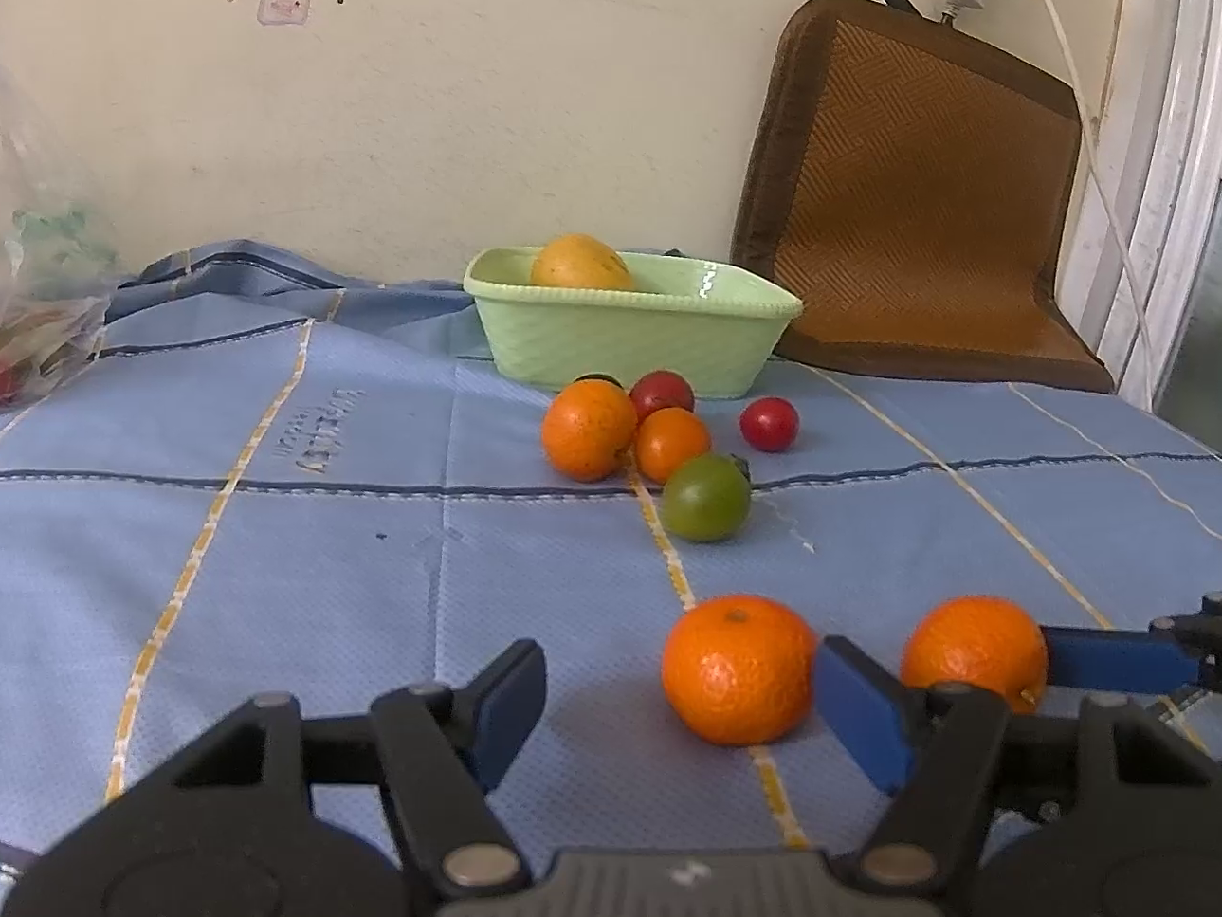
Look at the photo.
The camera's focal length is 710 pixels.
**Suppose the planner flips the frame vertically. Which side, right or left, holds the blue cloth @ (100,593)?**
left

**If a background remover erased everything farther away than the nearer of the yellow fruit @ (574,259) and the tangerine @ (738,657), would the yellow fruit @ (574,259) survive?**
no

